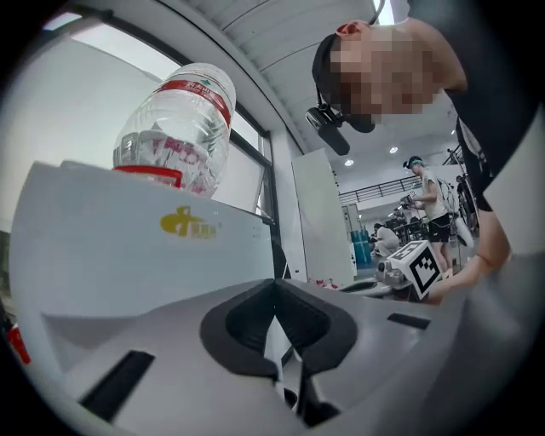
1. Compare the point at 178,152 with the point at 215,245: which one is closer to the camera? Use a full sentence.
Comparing the point at 178,152 and the point at 215,245, the smaller distance from the camera belongs to the point at 215,245.
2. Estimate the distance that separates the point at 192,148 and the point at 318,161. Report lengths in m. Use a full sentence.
In the real scene, the point at 192,148 and the point at 318,161 are separated by 1.40 m, point to point.
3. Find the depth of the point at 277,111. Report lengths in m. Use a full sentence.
The point at 277,111 has a depth from the camera of 1.53 m.
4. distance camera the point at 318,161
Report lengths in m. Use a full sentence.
From where the picture was taken, the point at 318,161 is about 1.31 m away.
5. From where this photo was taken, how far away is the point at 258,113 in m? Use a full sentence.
The camera is separated from the point at 258,113 by 1.47 m.
